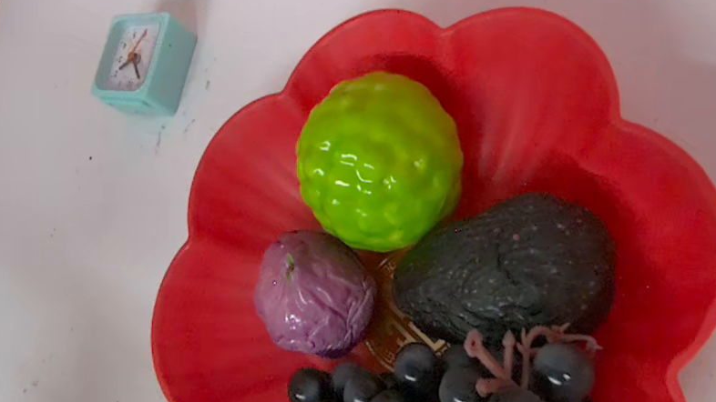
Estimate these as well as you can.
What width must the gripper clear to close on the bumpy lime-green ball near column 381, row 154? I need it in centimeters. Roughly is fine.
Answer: It measures about 7cm.
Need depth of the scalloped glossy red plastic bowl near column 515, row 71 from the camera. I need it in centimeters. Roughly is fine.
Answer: It's about 27cm away.
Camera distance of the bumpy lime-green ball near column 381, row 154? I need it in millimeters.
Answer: 263mm, roughly.
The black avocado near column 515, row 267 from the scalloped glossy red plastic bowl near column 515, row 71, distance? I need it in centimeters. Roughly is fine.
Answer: approx 9cm
